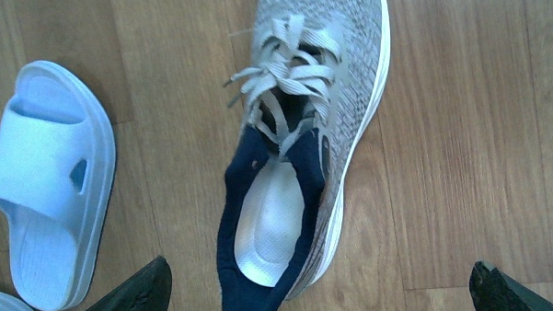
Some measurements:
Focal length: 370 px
Input: On which side, left or right, of the fingers is the light blue slipper at pixel [49, 189]? Format: JSON
Output: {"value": "left"}
